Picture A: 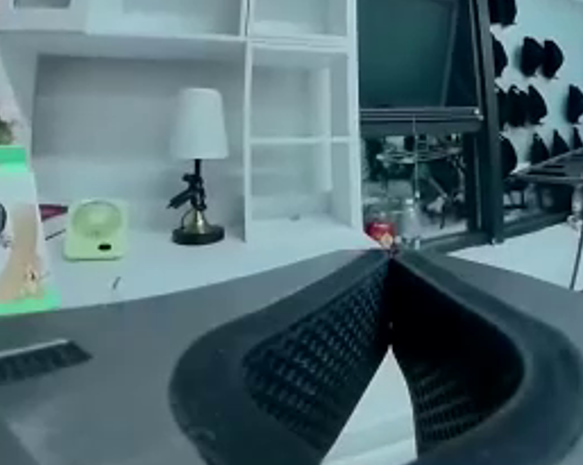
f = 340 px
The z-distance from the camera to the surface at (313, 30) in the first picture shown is 102.5 cm.
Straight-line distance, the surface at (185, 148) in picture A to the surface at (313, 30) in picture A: 59.9 cm.
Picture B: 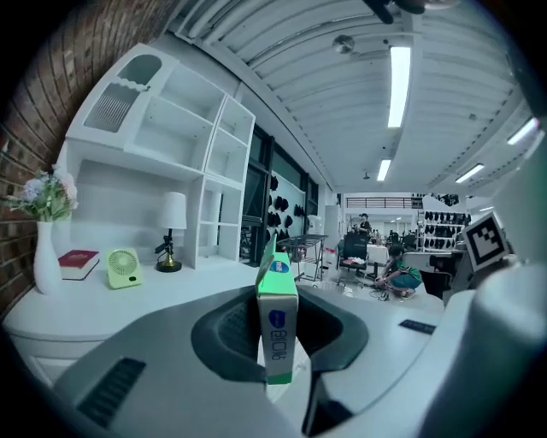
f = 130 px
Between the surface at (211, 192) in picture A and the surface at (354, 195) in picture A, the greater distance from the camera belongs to the surface at (211, 192) in picture A.
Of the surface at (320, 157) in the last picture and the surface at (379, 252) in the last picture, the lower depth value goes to the surface at (379, 252) in the last picture.
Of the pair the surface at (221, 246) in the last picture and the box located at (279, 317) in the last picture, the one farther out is the surface at (221, 246) in the last picture.
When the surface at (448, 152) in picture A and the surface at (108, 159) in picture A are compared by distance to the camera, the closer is the surface at (108, 159) in picture A.
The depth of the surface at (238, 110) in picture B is 81.1 cm.
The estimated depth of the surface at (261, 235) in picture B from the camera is 191.8 cm.
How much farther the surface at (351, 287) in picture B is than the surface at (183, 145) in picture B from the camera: 133.2 cm.
